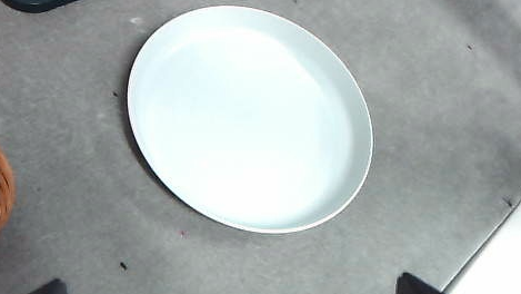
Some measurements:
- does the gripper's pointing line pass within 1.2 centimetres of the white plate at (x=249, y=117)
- no
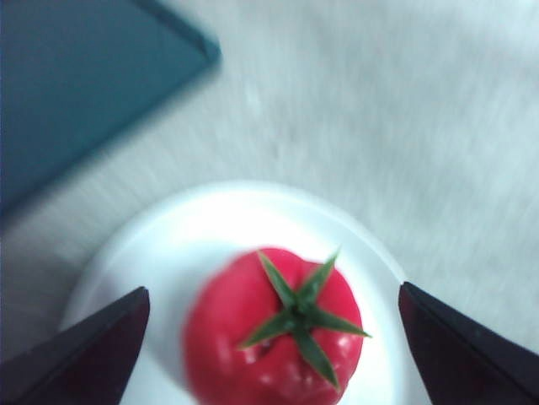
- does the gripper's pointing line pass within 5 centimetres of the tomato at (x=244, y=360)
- yes
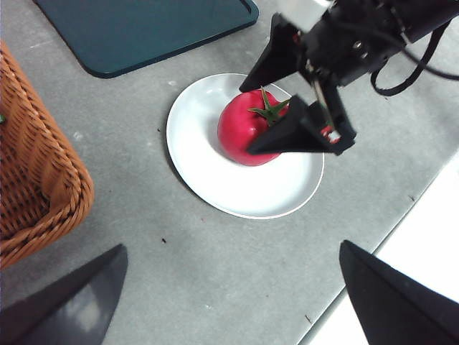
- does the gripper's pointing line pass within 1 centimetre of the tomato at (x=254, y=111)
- no
